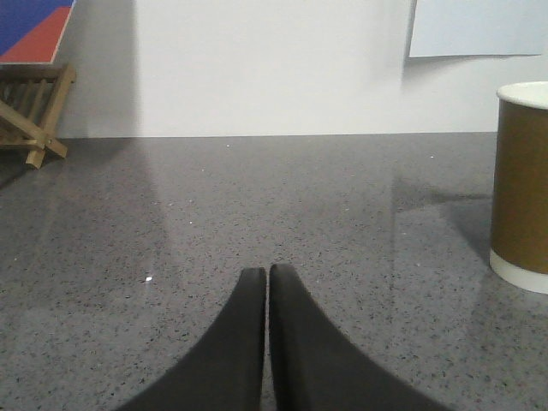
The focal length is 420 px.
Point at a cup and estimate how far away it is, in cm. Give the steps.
Pixel: (521, 189)
Edge pixels: (518, 83), (518, 287)
Size in the image = 287 - 83 = 204 px
Actual size ≈ 14.2 cm
Distance = focal length · actual size / size in the image = 420 · 14.2 / 204 = 29.2 cm
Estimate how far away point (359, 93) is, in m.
0.641
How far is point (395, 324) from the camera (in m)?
0.259
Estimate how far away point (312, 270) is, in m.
0.315
